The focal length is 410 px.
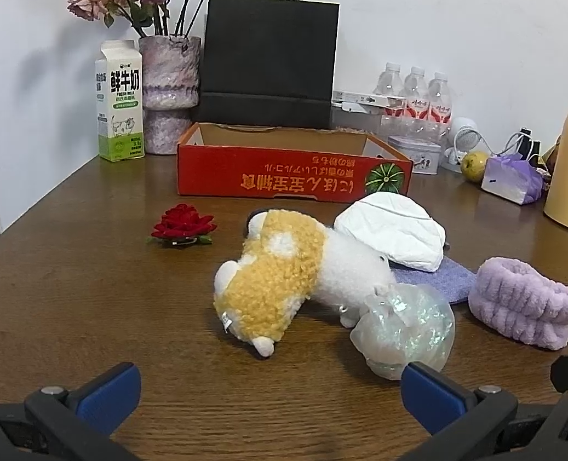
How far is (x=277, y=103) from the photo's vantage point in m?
0.762

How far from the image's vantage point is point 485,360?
0.876 feet

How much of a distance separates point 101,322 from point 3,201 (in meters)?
0.847

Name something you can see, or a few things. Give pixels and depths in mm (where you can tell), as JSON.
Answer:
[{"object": "red box", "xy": [295, 171], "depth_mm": 543}, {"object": "lilac headband", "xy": [526, 303], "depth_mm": 271}, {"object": "iridescent crinkly bag", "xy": [405, 327], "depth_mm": 220}, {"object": "white pouch", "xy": [391, 229], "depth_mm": 396}, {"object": "blue-grey cloth", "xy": [436, 274]}]

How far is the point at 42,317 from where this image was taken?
27.0 centimetres

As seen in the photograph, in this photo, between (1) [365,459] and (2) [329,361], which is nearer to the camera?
(1) [365,459]

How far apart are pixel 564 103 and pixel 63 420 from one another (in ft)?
4.157

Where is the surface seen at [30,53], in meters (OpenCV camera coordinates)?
(-0.578, -0.425, 0.750)

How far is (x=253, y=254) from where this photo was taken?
0.901 feet

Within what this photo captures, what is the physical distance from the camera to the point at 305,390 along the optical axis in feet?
0.765

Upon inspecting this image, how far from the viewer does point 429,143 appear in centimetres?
83.0

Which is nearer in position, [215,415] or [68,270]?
[215,415]

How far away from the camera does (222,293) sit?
0.825ft

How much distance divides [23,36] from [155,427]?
944mm

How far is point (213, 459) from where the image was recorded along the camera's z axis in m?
0.179

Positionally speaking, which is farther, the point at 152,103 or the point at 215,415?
the point at 152,103

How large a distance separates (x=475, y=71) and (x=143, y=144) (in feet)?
2.587

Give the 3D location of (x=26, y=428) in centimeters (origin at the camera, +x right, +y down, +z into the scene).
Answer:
(-6.1, 4.6, 7.4)
